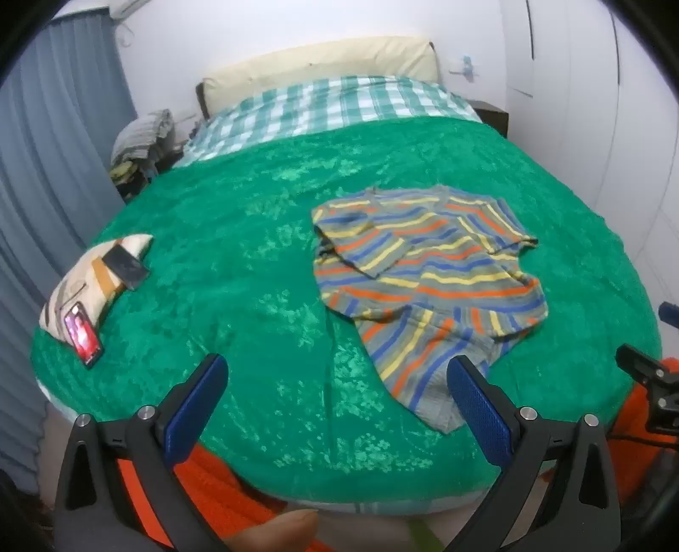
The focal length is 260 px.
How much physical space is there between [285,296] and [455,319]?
253 mm

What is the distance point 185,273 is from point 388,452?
1.614ft

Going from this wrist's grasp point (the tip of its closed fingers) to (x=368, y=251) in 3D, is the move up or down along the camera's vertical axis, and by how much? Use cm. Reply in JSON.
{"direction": "up", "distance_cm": 8.5}

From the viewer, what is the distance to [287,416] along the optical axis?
277mm

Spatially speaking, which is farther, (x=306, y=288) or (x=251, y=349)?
(x=306, y=288)

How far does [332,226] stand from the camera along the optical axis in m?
0.49

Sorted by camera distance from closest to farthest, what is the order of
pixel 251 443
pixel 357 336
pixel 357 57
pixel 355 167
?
pixel 251 443
pixel 357 336
pixel 355 167
pixel 357 57

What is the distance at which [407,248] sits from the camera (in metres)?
0.43

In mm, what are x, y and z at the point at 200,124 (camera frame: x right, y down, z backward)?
(-1032, -1192, -1525)

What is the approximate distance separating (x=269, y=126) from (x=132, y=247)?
1.01 m

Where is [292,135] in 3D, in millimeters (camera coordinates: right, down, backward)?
(-204, -672, -1062)

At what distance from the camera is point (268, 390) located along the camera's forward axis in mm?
302

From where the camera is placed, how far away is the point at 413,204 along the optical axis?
50.5 cm

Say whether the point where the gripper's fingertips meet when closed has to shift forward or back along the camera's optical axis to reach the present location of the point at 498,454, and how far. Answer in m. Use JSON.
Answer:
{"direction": "back", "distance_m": 0.073}

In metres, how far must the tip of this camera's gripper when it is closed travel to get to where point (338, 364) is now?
0.20

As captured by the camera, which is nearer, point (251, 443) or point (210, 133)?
point (251, 443)

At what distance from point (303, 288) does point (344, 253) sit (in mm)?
91

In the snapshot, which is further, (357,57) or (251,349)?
(357,57)

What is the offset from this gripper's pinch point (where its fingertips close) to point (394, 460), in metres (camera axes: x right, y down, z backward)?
(0.063, 0.157, -0.096)

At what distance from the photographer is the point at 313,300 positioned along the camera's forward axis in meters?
0.39

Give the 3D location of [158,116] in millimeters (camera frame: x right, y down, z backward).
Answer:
(-1431, -1320, -1420)

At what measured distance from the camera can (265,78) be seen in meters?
1.26

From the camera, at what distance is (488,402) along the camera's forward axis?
2.83 inches

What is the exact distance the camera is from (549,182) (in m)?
0.51

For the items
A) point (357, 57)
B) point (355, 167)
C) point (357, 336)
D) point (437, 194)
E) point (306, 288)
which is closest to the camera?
point (357, 336)

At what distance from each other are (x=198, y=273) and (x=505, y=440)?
537 mm

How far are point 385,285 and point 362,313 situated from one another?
5.9 centimetres
